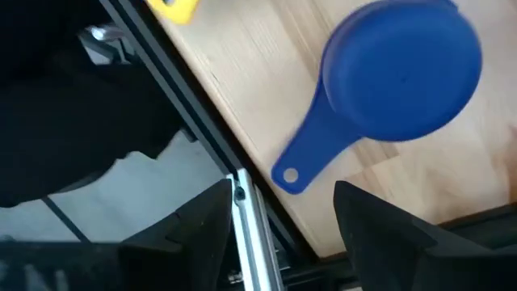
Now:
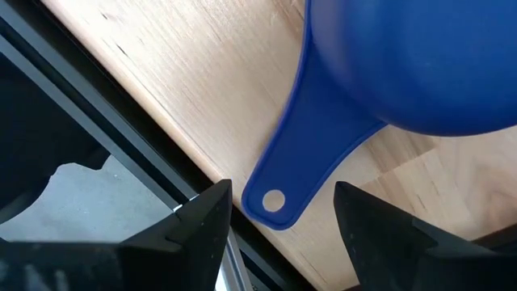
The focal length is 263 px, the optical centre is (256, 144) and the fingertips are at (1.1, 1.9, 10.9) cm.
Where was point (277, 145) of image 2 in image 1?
[296, 140]
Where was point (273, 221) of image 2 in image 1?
[288, 188]
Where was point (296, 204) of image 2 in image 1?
[305, 180]
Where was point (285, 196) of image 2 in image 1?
[298, 174]
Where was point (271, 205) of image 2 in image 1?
[288, 178]
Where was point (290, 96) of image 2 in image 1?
[307, 113]
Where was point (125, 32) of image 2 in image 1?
[218, 67]
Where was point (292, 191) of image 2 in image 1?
[304, 171]
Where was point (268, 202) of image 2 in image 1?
[287, 175]
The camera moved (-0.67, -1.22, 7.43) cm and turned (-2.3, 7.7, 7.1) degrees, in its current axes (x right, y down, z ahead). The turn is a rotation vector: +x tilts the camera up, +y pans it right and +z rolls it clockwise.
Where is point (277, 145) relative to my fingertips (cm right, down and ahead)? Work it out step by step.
Same point in image 1: (296, 140)
Lens distortion: small
Corrected for the turn = (296, 140) rotated by (2.3, -7.7, -7.1) degrees = (259, 127)
Disparity in x = 259 - 277 = -18 px
Pixels from centre = 259 - 256 = 3 px
Depth = (focal length * move right - pixels from centre * move ahead) / disparity = (263 * (-0.67) - 3 * 7.43) / (-18) = (-176.21 - 22.29) / (-18) = -198.5 / (-18) = 11.0 cm
Right of the camera = (x - centre x) * depth / focal length = (277 - 256) * 11.0 / 263 = 0.9 cm
Down from the camera = (y - centre y) * depth / focal length = (145 - 144) * 11.0 / 263 = 0.0 cm
Offset = (right, down, depth) - fingertips = (0.9, 0.0, 11.0) - (1.1, 1.9, 10.9) = (-0.2, -1.9, 0.1) cm
If I closed now, would that point be between the fingertips? maybe
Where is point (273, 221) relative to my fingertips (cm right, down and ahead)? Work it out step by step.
Same point in image 1: (288, 188)
Lens distortion: small
Corrected for the turn = (288, 188) rotated by (2.3, -7.7, -7.1) degrees = (257, 175)
Disparity in y = 175 - 221 = -46 px
Pixels from centre = 175 - 144 = 31 px
Depth = (focal length * move down - pixels from centre * move ahead) / disparity = (263 * (-1.22) - 31 * 7.43) / (-46) = (-320.86 - 230.33) / (-46) = -551.19 / (-46) = 12.0 cm
Right of the camera = (x - centre x) * depth / focal length = (273 - 256) * 12.0 / 263 = 0.8 cm
Down from the camera = (y - centre y) * depth / focal length = (221 - 144) * 12.0 / 263 = 3.5 cm
Offset = (right, down, depth) - fingertips = (0.8, 3.5, 12.0) - (1.1, 1.9, 10.9) = (-0.3, 1.6, 1.1) cm
If I closed now, would that point be between the fingertips? no
